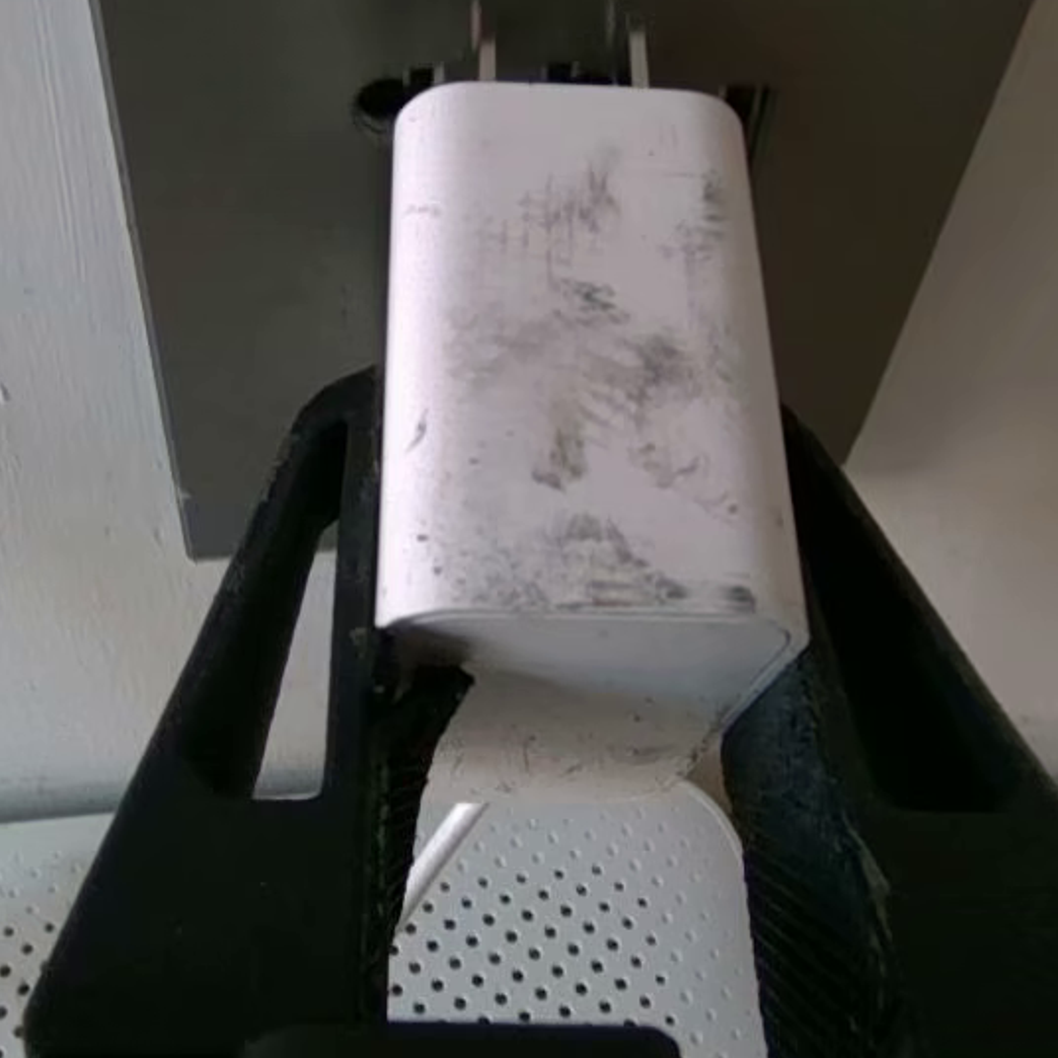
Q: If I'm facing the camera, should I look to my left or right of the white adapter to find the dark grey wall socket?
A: right
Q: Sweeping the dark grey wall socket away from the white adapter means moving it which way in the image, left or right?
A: left
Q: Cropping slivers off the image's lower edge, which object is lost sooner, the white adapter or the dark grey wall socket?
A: the white adapter
